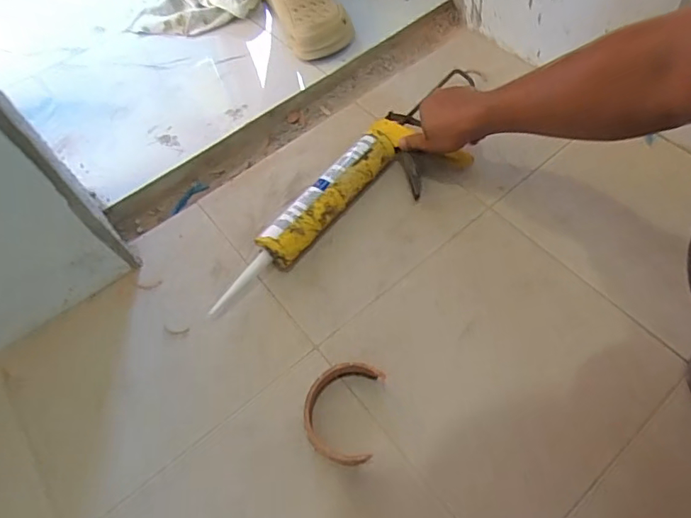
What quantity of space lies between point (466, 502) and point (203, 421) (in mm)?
290

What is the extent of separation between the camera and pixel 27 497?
0.552 metres

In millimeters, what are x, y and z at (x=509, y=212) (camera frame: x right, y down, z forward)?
(227, -65, 669)

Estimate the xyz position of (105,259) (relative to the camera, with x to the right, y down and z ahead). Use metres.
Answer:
(-0.295, -0.002, 0.645)

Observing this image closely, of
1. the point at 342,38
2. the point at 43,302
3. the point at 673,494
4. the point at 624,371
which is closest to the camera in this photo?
the point at 673,494

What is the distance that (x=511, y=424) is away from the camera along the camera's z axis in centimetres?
53.3

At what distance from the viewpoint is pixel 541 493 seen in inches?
19.47

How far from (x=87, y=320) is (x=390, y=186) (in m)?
0.434

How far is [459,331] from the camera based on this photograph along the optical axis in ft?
1.963

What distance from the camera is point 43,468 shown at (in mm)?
564

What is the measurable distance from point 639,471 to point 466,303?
0.245 m

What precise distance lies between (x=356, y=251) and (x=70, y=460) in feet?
1.271

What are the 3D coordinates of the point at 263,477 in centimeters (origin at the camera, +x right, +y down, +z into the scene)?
(-8.1, 22.2, 53.7)

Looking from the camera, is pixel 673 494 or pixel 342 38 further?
pixel 342 38

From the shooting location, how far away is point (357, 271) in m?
0.651

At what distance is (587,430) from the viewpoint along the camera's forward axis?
51.4cm

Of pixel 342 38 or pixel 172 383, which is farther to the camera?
pixel 342 38

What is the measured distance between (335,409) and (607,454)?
0.285m

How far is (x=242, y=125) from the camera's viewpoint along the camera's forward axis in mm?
780

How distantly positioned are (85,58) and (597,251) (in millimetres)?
877

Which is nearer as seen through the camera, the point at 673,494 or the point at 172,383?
the point at 673,494

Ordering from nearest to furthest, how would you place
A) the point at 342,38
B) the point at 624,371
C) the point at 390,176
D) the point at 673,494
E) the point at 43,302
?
the point at 673,494, the point at 624,371, the point at 43,302, the point at 390,176, the point at 342,38

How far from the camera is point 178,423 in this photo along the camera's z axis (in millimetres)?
573
